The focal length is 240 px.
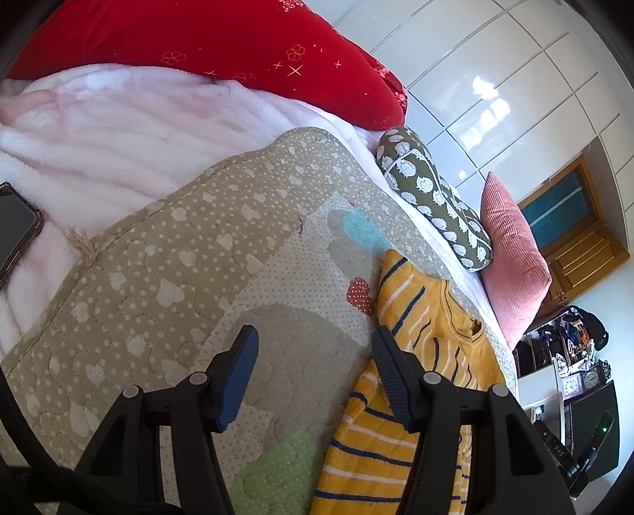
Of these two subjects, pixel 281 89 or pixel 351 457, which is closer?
pixel 351 457

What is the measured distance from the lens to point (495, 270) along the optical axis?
1.680 ft

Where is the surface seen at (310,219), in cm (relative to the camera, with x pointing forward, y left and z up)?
(24.7, 0.5, 4.8)

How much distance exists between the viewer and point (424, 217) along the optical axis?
495 millimetres

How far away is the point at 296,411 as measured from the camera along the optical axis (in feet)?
0.473

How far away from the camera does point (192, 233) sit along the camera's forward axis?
0.153 meters

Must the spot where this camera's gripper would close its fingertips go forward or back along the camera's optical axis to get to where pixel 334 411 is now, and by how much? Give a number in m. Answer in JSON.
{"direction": "forward", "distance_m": 0.030}

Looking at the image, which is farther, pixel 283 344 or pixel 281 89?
pixel 281 89

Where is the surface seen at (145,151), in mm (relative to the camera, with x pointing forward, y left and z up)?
(153, 145, 98)

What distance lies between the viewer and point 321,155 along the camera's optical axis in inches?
12.67

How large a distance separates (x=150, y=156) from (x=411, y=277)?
0.290m

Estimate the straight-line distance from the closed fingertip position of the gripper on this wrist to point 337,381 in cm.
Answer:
7.4

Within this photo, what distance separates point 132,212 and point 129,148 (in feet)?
0.249

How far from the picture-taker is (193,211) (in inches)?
6.27

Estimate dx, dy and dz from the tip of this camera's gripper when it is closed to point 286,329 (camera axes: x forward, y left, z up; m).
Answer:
(0.040, 0.020, -0.011)

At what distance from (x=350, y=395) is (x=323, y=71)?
1.554 feet

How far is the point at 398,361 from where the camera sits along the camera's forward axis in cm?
8.6

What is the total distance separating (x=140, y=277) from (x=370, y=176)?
36.0cm

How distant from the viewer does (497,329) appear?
0.543 m

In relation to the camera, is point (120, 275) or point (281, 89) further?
point (281, 89)

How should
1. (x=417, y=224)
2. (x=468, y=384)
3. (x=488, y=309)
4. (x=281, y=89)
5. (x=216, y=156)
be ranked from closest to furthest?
(x=216, y=156)
(x=468, y=384)
(x=281, y=89)
(x=417, y=224)
(x=488, y=309)

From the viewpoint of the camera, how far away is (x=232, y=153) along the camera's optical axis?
8.56 inches

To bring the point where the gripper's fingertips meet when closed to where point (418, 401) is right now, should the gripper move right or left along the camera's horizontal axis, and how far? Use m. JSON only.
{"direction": "right", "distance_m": 0.034}

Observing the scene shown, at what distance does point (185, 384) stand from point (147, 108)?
283mm

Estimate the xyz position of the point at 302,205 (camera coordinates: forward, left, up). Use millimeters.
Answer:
(250, 14, 64)

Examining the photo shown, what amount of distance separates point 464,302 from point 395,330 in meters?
0.316

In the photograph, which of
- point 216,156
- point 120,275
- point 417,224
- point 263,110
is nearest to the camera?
point 120,275
